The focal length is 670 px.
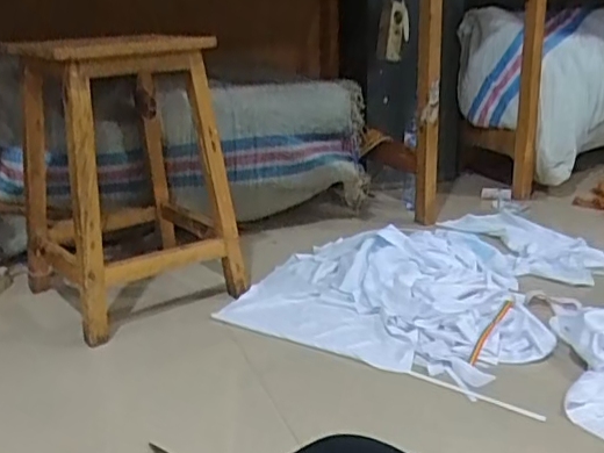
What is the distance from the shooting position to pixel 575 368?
1.072 meters

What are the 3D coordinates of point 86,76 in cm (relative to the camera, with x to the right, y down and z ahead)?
(-34.2, -23.9, 106.2)

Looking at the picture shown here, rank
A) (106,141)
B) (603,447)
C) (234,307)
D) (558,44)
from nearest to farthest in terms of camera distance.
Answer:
(603,447), (234,307), (106,141), (558,44)

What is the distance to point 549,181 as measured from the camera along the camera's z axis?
6.404 feet

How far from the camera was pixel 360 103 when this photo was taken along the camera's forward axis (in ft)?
5.520

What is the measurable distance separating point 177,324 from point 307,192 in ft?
1.732

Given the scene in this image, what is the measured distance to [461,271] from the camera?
4.453 ft

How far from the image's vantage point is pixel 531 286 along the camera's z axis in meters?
1.328

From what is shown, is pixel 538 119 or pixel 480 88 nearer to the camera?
pixel 538 119

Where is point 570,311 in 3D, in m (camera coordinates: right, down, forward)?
(0.488, 0.155, 1.222)

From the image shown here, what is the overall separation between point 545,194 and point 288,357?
3.638 feet

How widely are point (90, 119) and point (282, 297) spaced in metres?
0.500

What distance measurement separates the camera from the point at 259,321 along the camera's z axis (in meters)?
1.247

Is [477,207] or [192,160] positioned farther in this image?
[477,207]

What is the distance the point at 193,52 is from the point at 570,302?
2.696 ft

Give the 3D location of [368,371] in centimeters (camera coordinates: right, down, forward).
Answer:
(10.7, 23.2, 108.2)

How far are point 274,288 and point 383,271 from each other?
224 millimetres

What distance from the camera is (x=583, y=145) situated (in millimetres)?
2030

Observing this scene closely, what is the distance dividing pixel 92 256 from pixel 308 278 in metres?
0.461

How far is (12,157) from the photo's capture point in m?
1.350

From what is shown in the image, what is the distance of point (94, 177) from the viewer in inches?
45.23

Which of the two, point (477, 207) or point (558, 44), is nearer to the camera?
point (558, 44)

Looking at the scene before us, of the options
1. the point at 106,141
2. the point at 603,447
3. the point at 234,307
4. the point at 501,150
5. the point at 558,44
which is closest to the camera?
the point at 603,447
